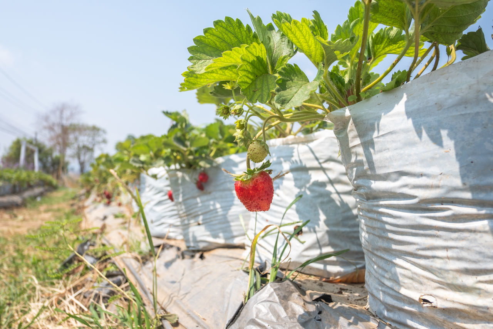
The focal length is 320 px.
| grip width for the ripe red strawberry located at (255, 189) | 3.6 cm |
